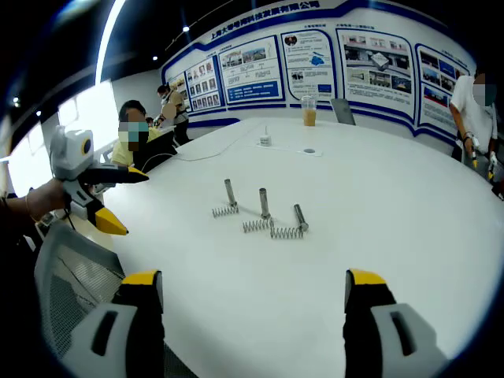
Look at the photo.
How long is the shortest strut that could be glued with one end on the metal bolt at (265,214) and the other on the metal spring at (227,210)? 51 millimeters
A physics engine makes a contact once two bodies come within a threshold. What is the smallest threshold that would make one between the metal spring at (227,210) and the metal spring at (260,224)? 41 millimeters
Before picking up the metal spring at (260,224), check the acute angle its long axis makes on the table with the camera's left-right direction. 10°
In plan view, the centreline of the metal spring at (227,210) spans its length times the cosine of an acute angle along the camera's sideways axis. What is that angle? 5°
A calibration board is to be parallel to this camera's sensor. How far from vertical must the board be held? 33°
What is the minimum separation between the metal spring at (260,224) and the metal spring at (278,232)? 10 millimeters
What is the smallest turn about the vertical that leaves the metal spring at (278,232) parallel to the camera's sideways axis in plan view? 10°
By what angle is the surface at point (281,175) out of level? 0°
